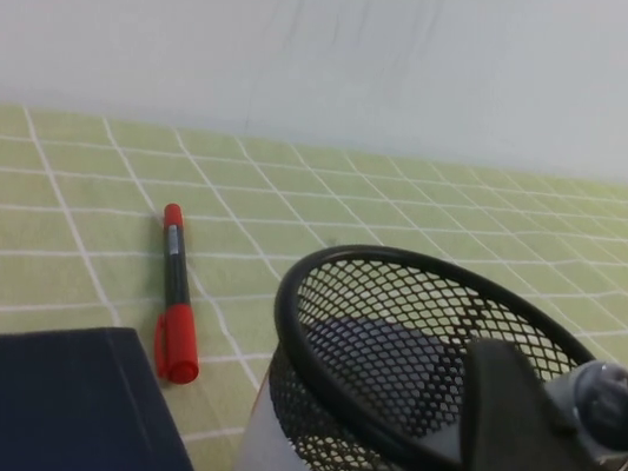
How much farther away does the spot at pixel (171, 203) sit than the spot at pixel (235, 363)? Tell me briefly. Estimated 9.8 cm.
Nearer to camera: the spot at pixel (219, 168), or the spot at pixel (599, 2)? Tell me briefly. Closer: the spot at pixel (219, 168)
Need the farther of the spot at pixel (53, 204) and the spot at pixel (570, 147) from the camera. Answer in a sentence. The spot at pixel (570, 147) is deeper.
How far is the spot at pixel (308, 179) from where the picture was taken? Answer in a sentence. It's roughly 50.9 cm from the lens.
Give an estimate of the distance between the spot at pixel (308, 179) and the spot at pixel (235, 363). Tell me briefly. Straight line: 22.7 cm.
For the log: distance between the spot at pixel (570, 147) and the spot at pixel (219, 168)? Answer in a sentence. I get 40.4 cm.
